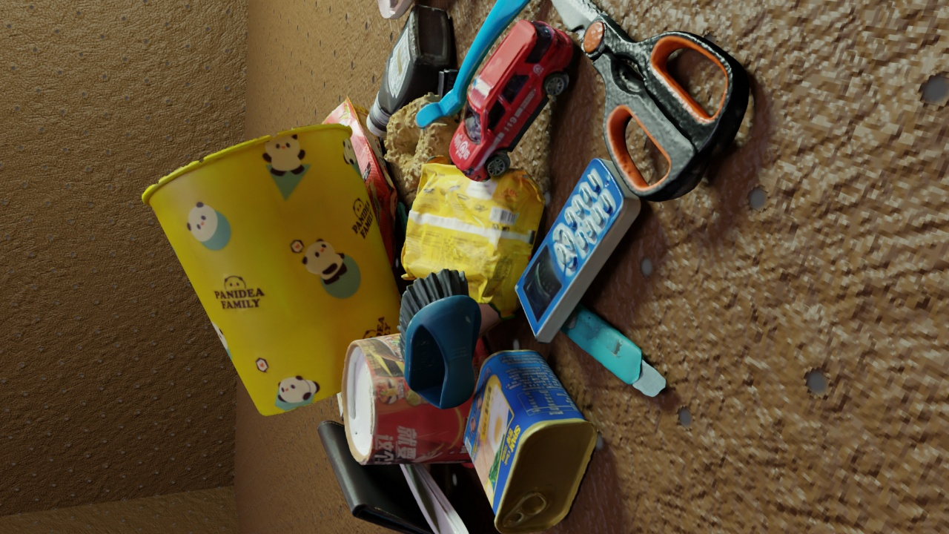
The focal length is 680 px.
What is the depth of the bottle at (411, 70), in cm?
73.5
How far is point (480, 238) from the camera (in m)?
0.51
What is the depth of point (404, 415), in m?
0.56
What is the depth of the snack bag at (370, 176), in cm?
84.6
